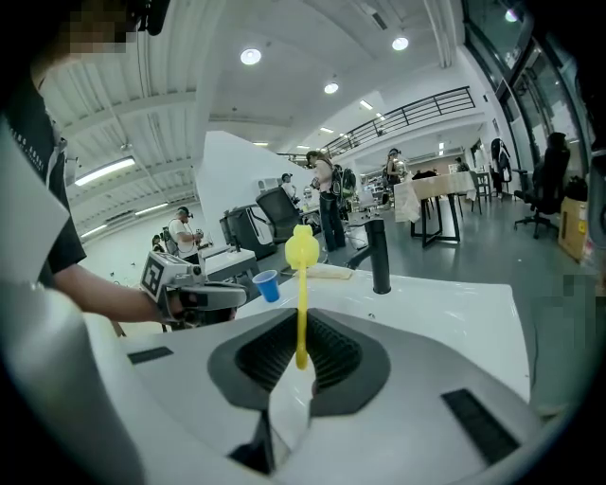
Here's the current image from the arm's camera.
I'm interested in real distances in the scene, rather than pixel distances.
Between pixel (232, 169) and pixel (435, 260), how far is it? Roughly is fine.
404 cm or so.
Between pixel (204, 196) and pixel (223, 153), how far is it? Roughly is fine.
122 cm or so.
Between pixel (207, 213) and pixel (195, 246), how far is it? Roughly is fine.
103 cm or so.
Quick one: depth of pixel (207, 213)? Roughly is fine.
Roughly 262 cm from the viewpoint.
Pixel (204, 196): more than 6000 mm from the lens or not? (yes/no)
no
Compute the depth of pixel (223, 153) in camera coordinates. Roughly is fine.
I'd say 289 cm.
